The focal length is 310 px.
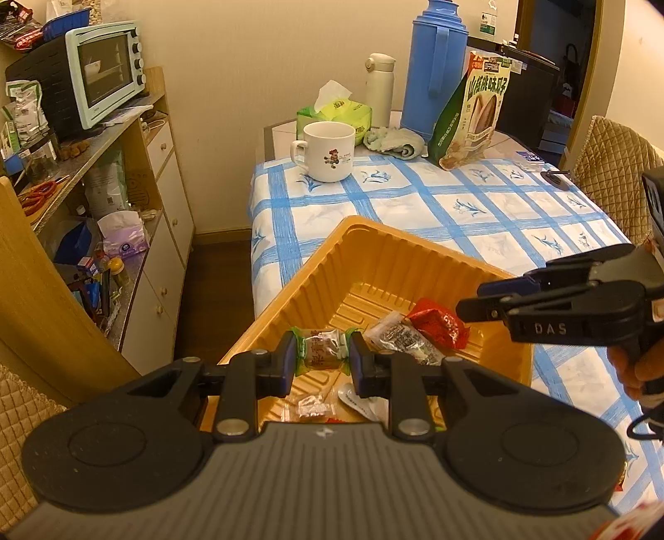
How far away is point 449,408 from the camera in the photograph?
79 millimetres

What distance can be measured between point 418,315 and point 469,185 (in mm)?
366

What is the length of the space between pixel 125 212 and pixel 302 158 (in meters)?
0.610

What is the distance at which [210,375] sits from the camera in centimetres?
8.9

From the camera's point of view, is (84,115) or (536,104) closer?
(84,115)

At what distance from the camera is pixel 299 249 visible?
38.1 cm

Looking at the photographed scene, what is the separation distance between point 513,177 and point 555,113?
3985 mm

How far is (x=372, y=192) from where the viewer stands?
0.482 meters

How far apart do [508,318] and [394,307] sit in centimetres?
16.2

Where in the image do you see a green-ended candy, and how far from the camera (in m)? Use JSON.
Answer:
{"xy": [322, 349], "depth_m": 0.138}

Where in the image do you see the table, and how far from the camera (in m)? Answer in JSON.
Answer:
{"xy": [477, 208], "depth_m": 0.470}

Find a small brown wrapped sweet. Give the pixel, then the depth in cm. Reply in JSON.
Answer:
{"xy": [313, 409], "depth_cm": 23.0}

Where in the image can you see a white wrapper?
(361, 401)

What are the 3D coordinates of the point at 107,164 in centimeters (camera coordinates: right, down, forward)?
(-68.1, -30.8, 76.5)

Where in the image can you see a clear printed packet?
[401, 337]

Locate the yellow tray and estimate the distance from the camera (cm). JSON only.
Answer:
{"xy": [386, 266], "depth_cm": 32.3}

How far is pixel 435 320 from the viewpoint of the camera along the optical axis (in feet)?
0.898

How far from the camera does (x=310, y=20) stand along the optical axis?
882 mm

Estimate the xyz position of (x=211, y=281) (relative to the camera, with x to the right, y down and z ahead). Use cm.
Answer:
(-48.9, 7.9, 129.0)

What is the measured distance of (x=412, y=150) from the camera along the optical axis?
55.6 cm

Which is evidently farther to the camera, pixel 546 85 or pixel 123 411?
pixel 546 85

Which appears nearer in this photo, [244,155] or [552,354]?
[552,354]

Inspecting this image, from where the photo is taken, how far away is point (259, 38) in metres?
0.904
